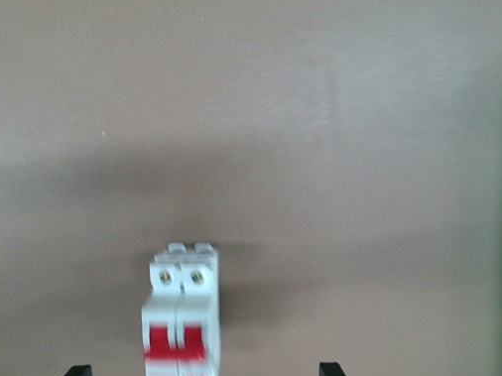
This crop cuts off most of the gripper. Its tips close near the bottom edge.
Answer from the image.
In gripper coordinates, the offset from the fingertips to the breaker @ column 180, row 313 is 15 mm left, 13 mm up and 34 mm forward.
